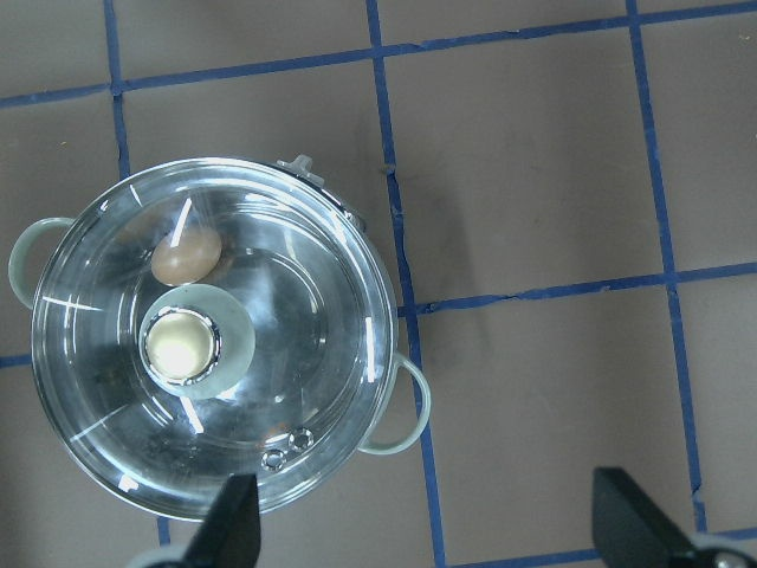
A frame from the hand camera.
The estimated width of the lid located at column 296, row 307 is 9.5 in.
The depth of the lid located at column 296, row 307 is 17.5 in.
